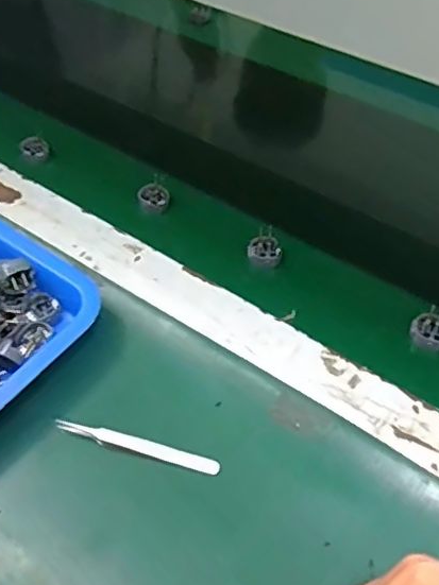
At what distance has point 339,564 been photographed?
15.40 inches

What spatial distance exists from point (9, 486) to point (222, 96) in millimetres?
1047

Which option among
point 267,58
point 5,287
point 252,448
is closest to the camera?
point 252,448

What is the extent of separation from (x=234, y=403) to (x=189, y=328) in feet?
0.240

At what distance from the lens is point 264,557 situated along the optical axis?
0.401 metres

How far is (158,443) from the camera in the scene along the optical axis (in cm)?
44.6

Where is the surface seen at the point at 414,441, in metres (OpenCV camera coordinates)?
(0.133, 0.101, 0.437)

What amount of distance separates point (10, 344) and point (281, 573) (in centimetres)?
24.1

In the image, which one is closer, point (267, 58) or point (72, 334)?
point (72, 334)

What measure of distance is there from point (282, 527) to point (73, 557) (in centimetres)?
13.1

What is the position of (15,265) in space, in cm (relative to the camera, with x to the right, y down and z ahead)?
(-16.0, -2.1, 49.7)

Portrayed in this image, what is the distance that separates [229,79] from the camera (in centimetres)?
130.1

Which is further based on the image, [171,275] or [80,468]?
[171,275]

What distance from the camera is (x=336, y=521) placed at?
1.322 ft

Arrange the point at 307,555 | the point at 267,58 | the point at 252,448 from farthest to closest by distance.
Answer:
the point at 267,58
the point at 252,448
the point at 307,555

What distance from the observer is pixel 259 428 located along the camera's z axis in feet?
1.452

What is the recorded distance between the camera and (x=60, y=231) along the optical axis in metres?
0.574

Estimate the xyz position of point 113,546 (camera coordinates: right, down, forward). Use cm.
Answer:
(-6.7, 16.0, 40.9)

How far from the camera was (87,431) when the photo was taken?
44.6 centimetres

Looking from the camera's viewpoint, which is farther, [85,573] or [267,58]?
[267,58]

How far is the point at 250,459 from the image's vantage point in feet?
1.425

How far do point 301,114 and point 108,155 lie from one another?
0.880 meters
